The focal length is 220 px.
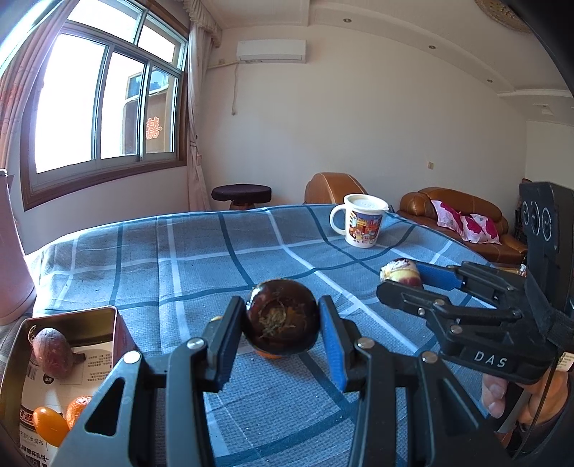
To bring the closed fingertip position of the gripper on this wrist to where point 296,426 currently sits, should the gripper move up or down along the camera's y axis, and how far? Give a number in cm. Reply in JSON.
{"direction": "down", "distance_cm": 10.3}

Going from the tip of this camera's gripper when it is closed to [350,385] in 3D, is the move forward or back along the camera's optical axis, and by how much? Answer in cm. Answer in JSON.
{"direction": "back", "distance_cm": 6.7}

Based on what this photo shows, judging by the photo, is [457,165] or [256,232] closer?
[256,232]

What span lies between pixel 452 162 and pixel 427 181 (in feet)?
1.820

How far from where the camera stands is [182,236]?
14.85 inches

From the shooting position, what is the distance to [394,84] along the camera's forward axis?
1865 millimetres

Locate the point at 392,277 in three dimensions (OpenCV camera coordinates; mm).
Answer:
(84, 24, 148)

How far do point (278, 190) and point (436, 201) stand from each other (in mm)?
1872

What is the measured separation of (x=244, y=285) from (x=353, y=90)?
2.641 metres

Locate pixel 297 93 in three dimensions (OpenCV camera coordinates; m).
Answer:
(0.192, -1.714, 2.046)

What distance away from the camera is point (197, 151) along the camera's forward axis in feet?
7.067

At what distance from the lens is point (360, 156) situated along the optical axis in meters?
2.282

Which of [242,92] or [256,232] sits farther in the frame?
[242,92]

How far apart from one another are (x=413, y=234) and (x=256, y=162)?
7.358 ft

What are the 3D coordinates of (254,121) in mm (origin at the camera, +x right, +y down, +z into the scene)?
(-297, -1409, 2207)

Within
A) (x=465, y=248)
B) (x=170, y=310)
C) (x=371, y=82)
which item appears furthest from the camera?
(x=371, y=82)

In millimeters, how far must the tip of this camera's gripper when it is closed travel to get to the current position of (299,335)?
30

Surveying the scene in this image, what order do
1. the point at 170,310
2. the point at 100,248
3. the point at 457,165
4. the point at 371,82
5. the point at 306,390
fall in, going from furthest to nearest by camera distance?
the point at 457,165 → the point at 371,82 → the point at 100,248 → the point at 170,310 → the point at 306,390

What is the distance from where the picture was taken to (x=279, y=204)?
2557 millimetres

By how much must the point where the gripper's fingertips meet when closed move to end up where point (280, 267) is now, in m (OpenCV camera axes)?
(0.000, 0.000, 0.231)

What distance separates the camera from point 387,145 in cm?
219.2

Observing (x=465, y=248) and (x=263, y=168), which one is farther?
(x=263, y=168)

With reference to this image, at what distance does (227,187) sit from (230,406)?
2210 millimetres

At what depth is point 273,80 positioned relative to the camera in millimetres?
1991

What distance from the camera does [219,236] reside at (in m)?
0.403

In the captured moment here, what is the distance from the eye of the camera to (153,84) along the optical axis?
4.409 feet

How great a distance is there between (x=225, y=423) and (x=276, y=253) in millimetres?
315
